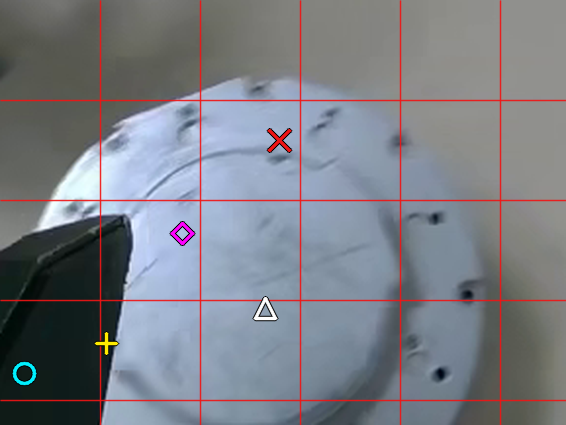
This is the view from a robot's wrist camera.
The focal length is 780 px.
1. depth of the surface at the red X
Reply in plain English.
The z-distance from the camera to the surface at the red X is 6 inches.
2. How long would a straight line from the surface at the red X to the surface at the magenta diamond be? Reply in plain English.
Going straight from the surface at the red X to the surface at the magenta diamond covers 1 inch.
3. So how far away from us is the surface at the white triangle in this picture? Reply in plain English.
Relative to the camera, the surface at the white triangle sits at a depth of 6 inches.
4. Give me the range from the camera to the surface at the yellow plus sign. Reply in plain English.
The surface at the yellow plus sign sits 4 inches from the camera.
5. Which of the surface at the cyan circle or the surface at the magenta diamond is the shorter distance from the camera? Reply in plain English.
When the surface at the cyan circle and the surface at the magenta diamond are compared by distance to the camera, the closer is the surface at the cyan circle.
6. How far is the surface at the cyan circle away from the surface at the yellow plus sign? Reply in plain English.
The surface at the yellow plus sign lies at a distance from the surface at the cyan circle of about 1 inch.
